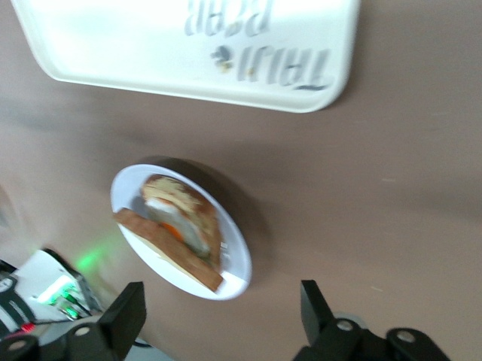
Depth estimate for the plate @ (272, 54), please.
It's about 0.237 meters away.
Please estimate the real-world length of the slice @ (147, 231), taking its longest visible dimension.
It measures roughly 0.146 meters.
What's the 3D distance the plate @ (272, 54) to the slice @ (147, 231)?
Around 0.224 meters.
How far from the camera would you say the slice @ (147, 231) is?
That's 0.326 meters.
